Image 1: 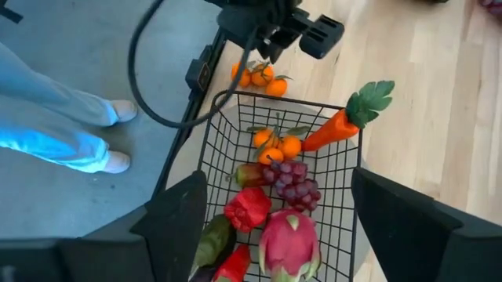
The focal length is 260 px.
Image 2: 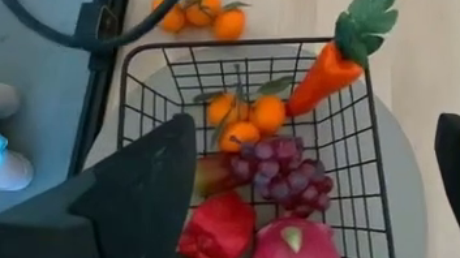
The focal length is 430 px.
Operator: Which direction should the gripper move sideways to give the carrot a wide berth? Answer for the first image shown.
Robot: left
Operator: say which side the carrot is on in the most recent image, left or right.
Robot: right
